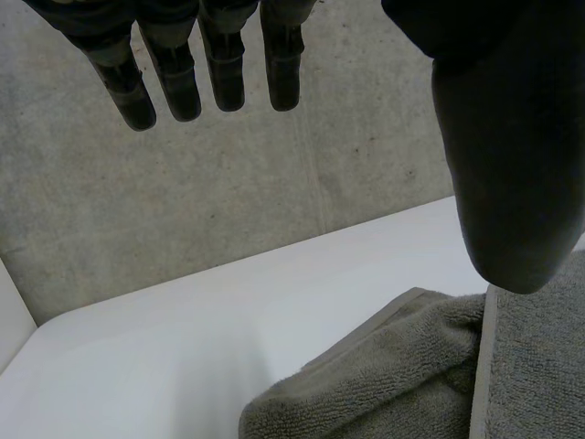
Where along the depth axis is the point at x=306, y=57, counting from the camera?
A) 0.647 m
B) 0.381 m
A) 0.647 m

Where along the depth axis is the point at x=266, y=380, counting from the camera?
A) 0.402 m
B) 0.782 m
A) 0.402 m

Where along the depth axis is the point at x=302, y=69, counting from the camera?
A) 0.651 m
B) 0.302 m
A) 0.651 m

